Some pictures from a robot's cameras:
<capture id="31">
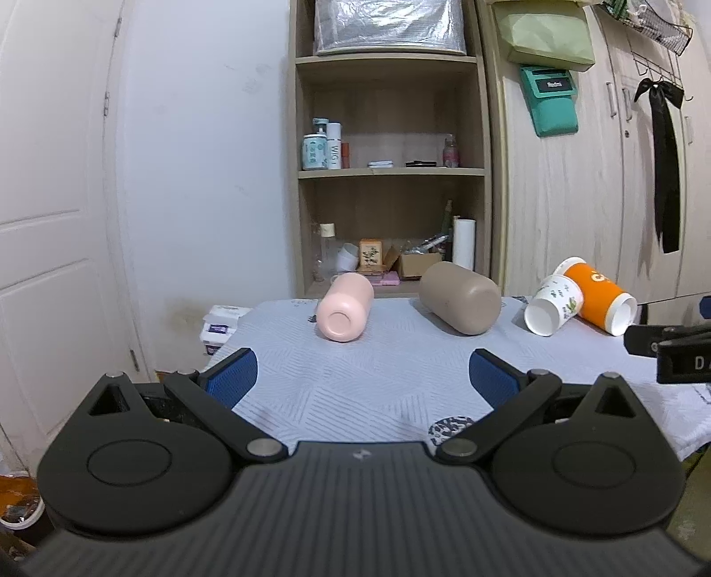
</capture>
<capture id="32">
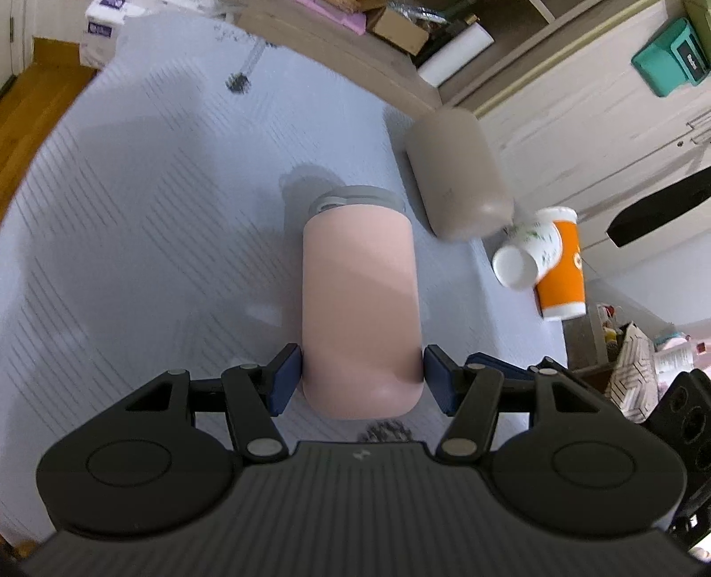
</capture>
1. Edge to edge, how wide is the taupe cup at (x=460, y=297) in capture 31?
Looks like 7.4 cm.
